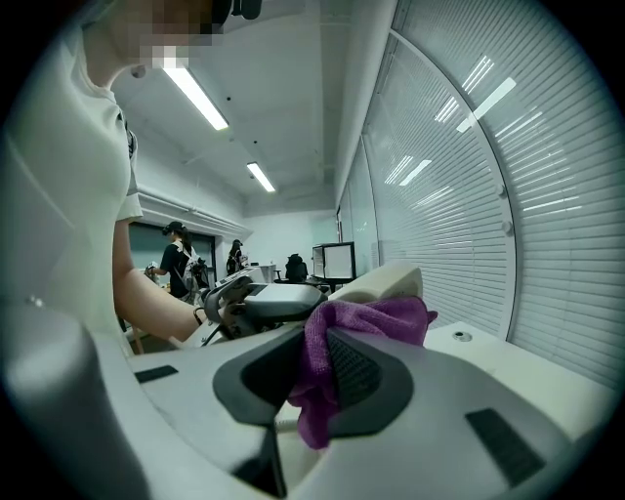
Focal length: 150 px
In terms of distance to the camera, between the spot at pixel (319, 225) and the person at pixel (178, 257) the larger belongs to the spot at pixel (319, 225).
In terms of distance to the camera, between the spot at pixel (319, 121) and the spot at pixel (299, 169) the larger belongs to the spot at pixel (299, 169).
In terms of distance to the camera, between the spot at pixel (362, 211) and the spot at pixel (379, 208) the larger belongs to the spot at pixel (362, 211).
In terms of distance to the camera, between the spot at pixel (258, 157) and the spot at pixel (255, 222) the larger belongs to the spot at pixel (255, 222).
Going straight from the person at pixel (178, 257) to the spot at pixel (319, 225) covers 3.7 meters.
Between the spot at pixel (258, 157) and the spot at pixel (379, 208), the distance is 3.0 meters.
